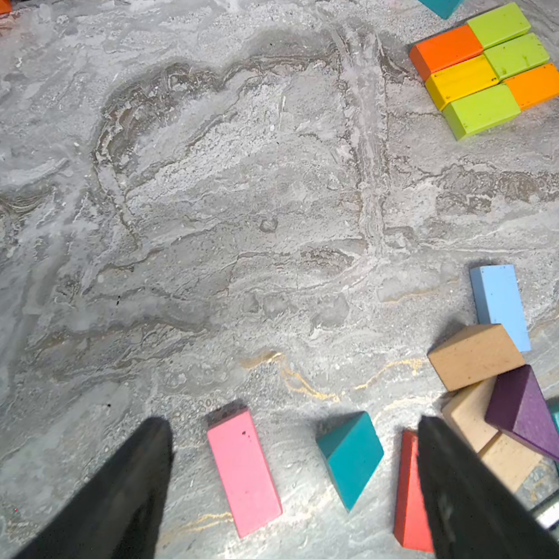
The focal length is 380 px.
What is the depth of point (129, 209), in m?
0.280
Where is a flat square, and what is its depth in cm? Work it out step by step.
Position in the image: (487, 68)
Endpoints: (430, 94), (491, 66)
Apparent size = √((491 − 430)² + (94 − 66)²) = 67 px
Actual size ≈ 6.1 cm
Depth = focal length × actual size ÷ apparent size = 380 × 6.1 ÷ 67 = 34.6 cm
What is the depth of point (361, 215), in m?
0.301
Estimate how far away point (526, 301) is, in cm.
29.9
